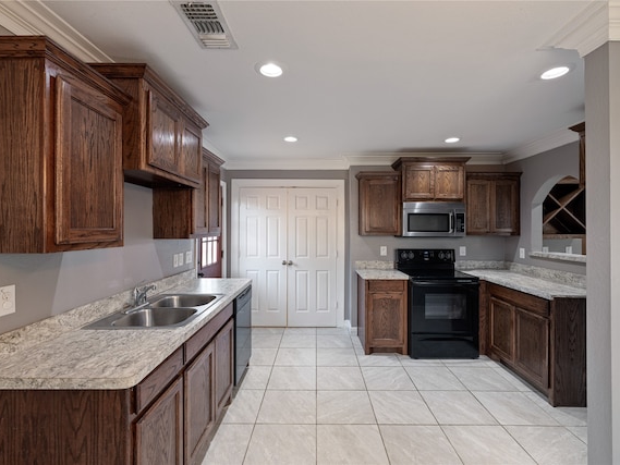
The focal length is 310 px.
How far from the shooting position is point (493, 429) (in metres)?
2.17

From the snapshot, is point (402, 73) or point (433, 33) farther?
point (402, 73)

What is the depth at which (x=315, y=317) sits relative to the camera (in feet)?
14.7

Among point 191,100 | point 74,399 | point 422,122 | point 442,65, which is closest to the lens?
point 74,399

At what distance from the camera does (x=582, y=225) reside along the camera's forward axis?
3653 millimetres

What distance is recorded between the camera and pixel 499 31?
59.3 inches

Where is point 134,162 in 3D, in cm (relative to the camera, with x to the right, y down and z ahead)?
(-97, -38, 171)

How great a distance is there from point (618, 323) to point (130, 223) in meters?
2.86

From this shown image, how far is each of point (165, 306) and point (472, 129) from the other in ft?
10.5

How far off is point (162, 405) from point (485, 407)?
241cm

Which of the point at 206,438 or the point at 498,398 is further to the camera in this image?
the point at 498,398

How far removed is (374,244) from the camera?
4089 millimetres

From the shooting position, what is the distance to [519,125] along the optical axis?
289cm

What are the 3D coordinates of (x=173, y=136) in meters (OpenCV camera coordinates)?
(-0.91, -0.64, 2.08)

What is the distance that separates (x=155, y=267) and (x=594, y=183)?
2918mm

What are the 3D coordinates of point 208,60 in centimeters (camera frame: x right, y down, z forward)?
(-59, -101, 181)

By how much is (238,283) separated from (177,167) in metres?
1.21

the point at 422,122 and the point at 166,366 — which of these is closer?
the point at 166,366

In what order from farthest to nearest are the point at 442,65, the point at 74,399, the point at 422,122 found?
the point at 422,122 → the point at 442,65 → the point at 74,399

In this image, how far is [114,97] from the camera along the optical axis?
162 centimetres

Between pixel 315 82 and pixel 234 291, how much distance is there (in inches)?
67.0

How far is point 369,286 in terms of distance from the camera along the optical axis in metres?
3.47

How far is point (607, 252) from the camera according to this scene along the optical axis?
133 centimetres
